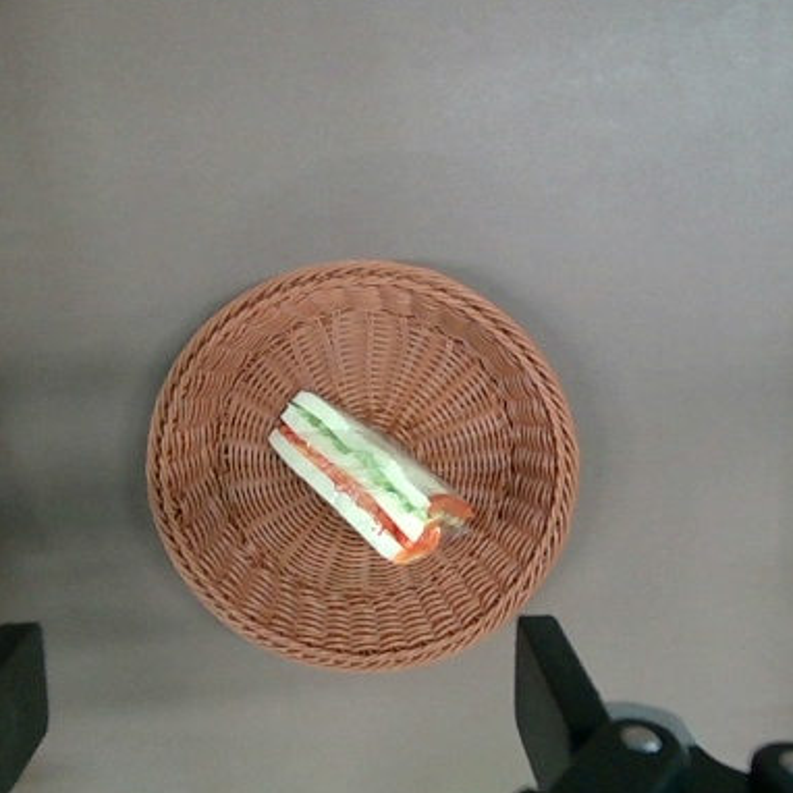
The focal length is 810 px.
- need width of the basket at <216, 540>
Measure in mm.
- 293 millimetres
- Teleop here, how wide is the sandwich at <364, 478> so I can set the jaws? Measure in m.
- 0.054 metres
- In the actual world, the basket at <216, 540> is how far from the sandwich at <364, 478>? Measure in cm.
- 14.5 centimetres
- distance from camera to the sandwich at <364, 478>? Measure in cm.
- 50.5 centimetres
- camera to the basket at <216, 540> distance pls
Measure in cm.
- 58.2 centimetres
